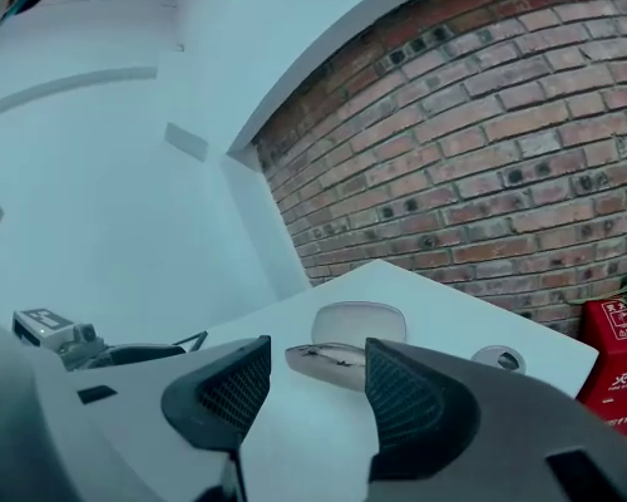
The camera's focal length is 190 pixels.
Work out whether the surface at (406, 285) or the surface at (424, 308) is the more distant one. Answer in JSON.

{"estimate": "surface at (406, 285)"}

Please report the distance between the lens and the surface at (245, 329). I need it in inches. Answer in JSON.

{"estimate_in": 20.7}

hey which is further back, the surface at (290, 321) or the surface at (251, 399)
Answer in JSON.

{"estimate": "surface at (290, 321)"}

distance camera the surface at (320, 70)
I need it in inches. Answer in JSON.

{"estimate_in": 19.7}

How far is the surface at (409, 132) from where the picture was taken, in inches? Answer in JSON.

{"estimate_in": 17.2}

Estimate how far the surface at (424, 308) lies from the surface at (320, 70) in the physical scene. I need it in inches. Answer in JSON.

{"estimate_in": 30.4}

